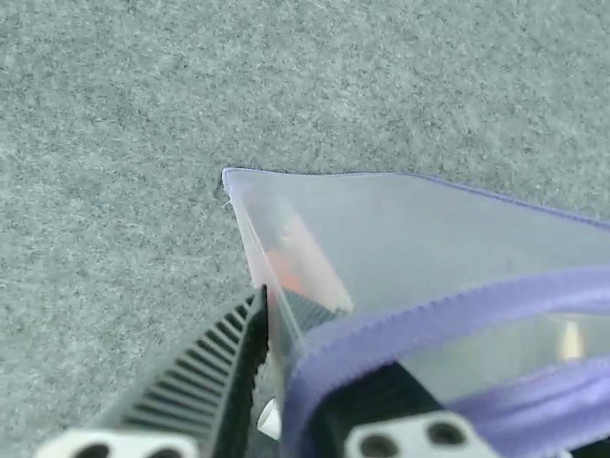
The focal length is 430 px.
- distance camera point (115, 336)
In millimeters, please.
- 257 mm
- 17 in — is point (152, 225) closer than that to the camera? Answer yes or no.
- Yes
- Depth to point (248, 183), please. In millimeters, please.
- 282 mm
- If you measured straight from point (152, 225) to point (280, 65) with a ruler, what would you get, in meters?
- 0.140 m
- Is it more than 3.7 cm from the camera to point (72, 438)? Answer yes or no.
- Yes
